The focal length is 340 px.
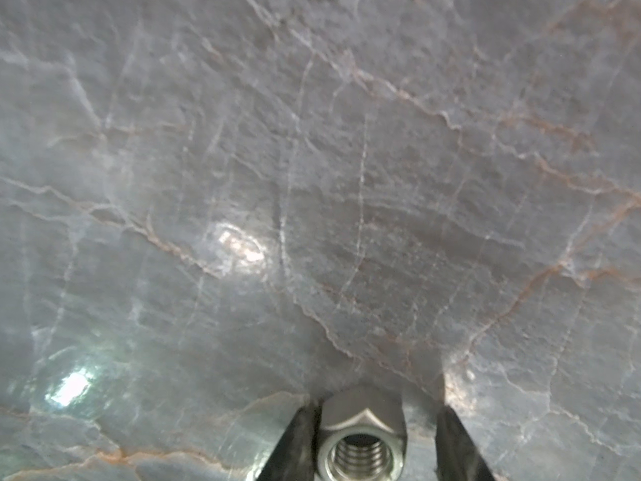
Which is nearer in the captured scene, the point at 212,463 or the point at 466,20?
the point at 466,20

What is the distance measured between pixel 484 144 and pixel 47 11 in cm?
9.8

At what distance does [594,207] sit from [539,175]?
17 millimetres

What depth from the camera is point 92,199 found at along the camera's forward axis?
9.0cm

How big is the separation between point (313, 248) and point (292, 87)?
0.036 metres

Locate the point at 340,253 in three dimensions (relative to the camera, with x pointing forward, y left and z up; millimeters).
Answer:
(86, -6, -3)

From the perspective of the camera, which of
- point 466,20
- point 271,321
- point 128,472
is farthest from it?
point 128,472

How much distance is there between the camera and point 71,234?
94 mm

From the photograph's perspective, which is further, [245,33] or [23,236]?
[23,236]

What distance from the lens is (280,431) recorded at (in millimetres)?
104

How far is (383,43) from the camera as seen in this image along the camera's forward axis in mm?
71

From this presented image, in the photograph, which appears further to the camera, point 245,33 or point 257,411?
point 257,411

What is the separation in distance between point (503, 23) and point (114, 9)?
0.083m

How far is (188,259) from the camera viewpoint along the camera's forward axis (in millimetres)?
92

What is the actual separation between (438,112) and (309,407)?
0.083 metres

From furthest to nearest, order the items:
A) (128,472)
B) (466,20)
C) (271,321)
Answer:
1. (128,472)
2. (271,321)
3. (466,20)

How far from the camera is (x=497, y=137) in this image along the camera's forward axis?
7.3 centimetres

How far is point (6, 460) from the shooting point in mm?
117

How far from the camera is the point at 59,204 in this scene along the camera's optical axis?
0.092 metres

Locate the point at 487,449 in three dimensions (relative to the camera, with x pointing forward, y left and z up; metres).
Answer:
(0.099, -0.052, -0.061)

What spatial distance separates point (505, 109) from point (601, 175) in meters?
0.029

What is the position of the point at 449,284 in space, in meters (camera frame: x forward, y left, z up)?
(0.085, -0.035, -0.011)

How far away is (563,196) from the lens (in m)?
0.075
